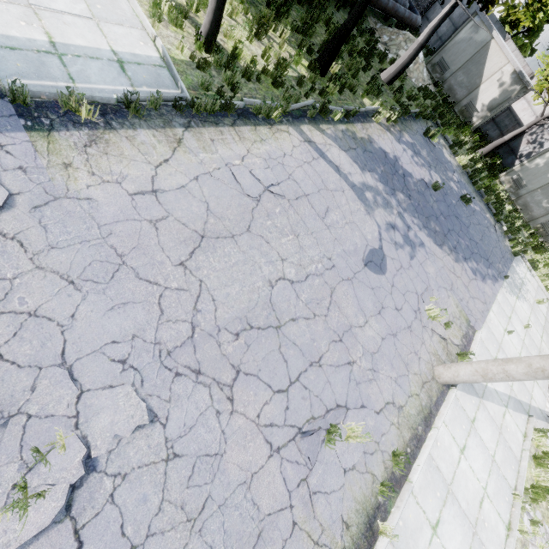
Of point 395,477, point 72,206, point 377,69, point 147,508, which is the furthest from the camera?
point 377,69

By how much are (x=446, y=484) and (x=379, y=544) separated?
2431 millimetres

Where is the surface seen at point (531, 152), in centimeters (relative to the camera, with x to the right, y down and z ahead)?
(1794, -854, 1917)

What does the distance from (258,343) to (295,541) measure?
285cm

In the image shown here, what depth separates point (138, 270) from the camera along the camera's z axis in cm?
418

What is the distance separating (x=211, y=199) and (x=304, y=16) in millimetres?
9906

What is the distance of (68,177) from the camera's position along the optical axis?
13.5ft

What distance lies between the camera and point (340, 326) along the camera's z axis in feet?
19.6

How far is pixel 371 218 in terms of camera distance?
26.9ft

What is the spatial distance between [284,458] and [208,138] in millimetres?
6231

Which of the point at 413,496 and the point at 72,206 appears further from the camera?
the point at 413,496

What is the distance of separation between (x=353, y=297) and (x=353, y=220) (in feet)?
7.74

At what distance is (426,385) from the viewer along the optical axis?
679cm

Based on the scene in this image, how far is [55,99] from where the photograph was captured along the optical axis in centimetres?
442

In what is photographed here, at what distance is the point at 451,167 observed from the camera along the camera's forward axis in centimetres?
1395

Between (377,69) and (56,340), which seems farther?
(377,69)

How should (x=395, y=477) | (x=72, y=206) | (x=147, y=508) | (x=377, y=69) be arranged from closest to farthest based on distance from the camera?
(x=147, y=508), (x=72, y=206), (x=395, y=477), (x=377, y=69)

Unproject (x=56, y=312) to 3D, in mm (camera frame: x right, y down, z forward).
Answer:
(-2760, 483, 3471)

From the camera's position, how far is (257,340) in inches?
189

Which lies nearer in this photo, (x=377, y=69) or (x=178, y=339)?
(x=178, y=339)

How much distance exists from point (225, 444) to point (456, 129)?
19898 mm

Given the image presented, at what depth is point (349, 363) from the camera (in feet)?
18.8

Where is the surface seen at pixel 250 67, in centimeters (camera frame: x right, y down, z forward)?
(-63, -537, 712)
